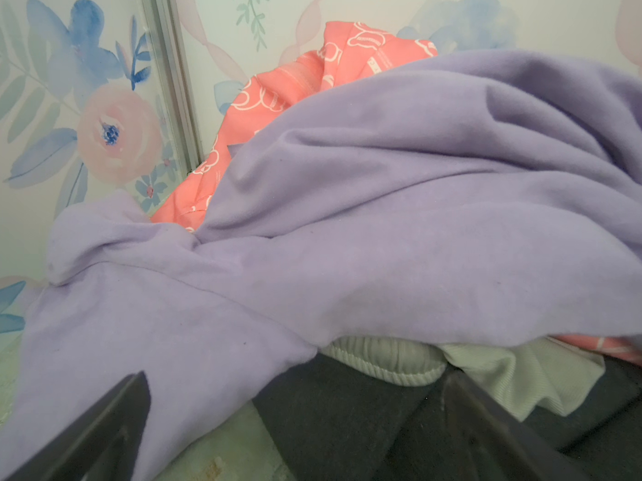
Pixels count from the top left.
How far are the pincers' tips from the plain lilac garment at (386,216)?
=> 82 millimeters
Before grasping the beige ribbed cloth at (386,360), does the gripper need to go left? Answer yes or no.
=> no
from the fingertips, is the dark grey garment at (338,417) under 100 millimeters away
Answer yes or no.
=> yes
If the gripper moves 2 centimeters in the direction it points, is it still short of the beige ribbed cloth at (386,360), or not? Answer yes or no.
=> yes
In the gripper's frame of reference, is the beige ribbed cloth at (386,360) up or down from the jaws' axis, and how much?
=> down 46 millimeters
